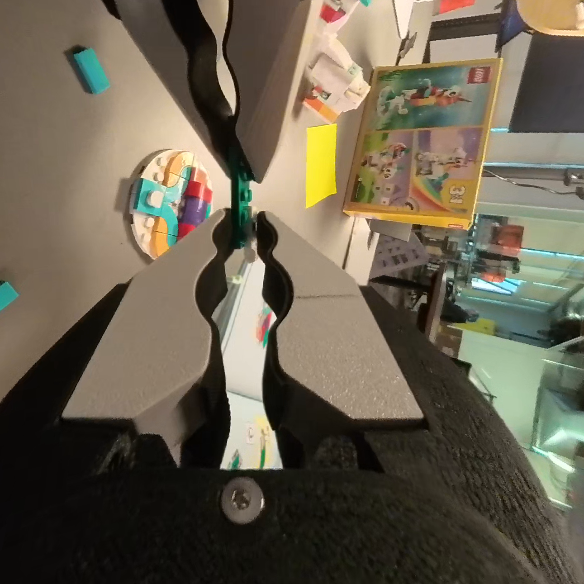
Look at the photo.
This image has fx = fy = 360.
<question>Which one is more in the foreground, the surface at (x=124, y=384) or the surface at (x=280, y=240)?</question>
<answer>the surface at (x=124, y=384)</answer>
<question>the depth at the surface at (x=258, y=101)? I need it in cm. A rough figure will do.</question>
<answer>10 centimetres</answer>
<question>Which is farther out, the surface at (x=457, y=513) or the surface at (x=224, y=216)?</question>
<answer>the surface at (x=224, y=216)</answer>
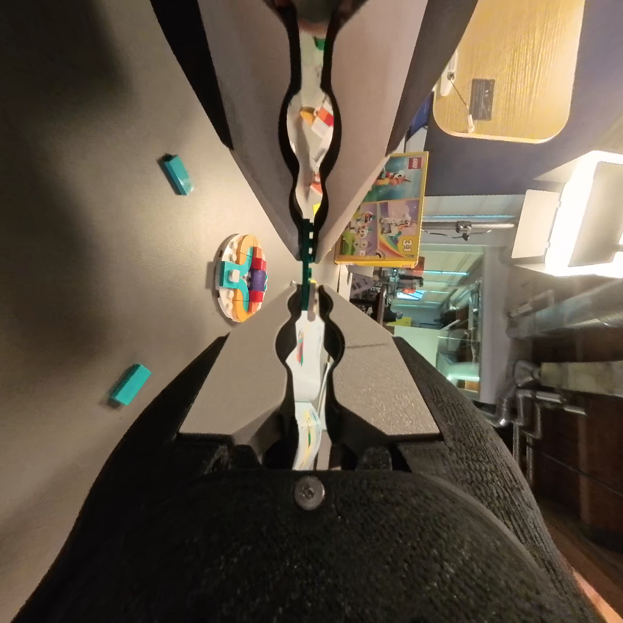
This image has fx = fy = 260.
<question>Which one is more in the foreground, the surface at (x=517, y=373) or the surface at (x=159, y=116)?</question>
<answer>the surface at (x=159, y=116)</answer>
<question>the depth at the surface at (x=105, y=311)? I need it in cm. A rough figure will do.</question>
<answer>10 centimetres</answer>
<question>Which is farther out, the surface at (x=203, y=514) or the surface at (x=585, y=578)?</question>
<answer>the surface at (x=585, y=578)</answer>
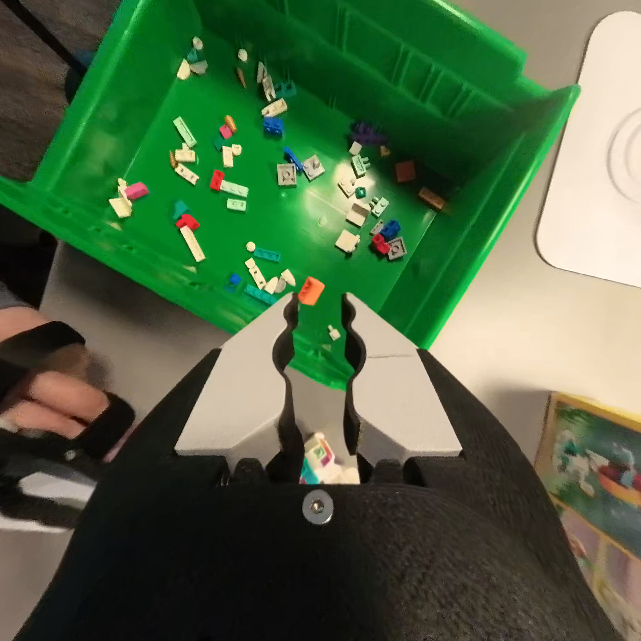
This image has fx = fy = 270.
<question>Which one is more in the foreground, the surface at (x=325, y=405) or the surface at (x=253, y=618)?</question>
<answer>the surface at (x=253, y=618)</answer>
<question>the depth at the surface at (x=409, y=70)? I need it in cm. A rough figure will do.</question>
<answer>18 centimetres</answer>
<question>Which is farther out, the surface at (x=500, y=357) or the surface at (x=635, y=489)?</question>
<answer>the surface at (x=500, y=357)</answer>
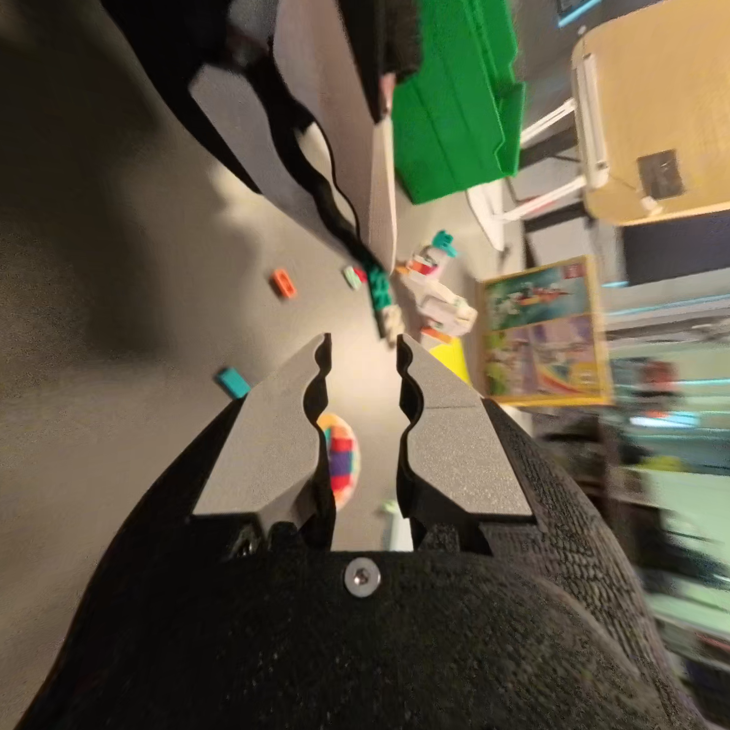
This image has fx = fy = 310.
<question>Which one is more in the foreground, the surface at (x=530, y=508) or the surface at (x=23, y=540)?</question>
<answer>the surface at (x=530, y=508)</answer>
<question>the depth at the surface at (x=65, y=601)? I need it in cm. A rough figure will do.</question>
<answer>11 centimetres</answer>
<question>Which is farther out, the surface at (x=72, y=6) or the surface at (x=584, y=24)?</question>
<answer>the surface at (x=584, y=24)</answer>
